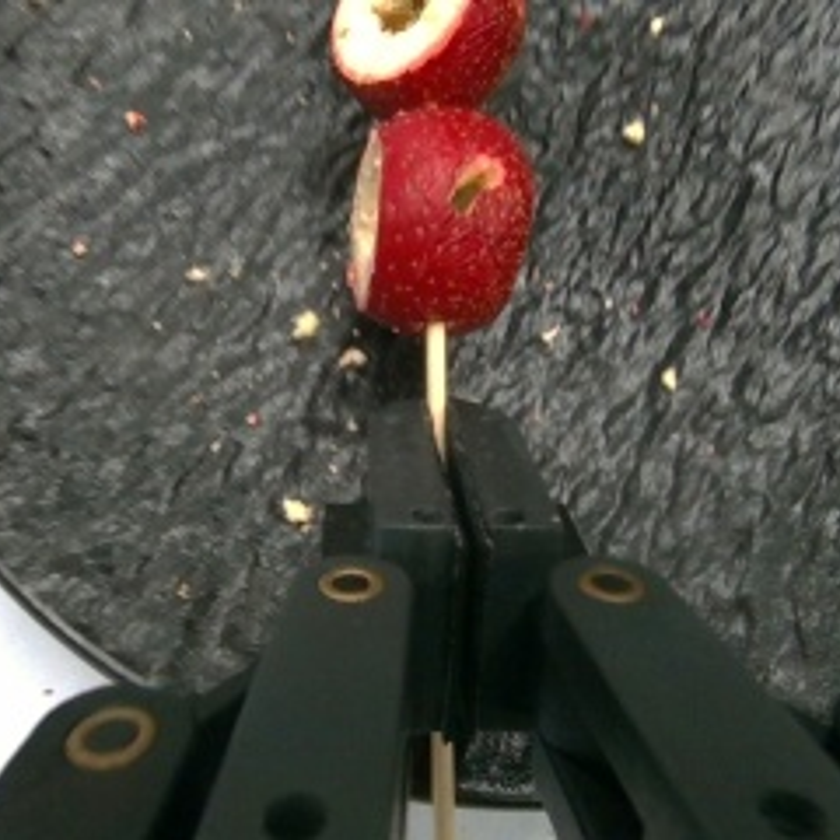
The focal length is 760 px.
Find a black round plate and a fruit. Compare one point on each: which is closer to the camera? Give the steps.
Black round plate: at (824, 257), depth ≈ 13.5 cm
Fruit: at (442, 204), depth ≈ 8.5 cm
Compare the depths: 8.5 < 13.5
Closer to the camera: fruit
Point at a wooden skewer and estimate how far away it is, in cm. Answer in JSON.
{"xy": [435, 358], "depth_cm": 9.5}
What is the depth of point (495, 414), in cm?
9.9
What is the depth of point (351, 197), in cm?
13.5
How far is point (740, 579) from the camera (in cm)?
11.4
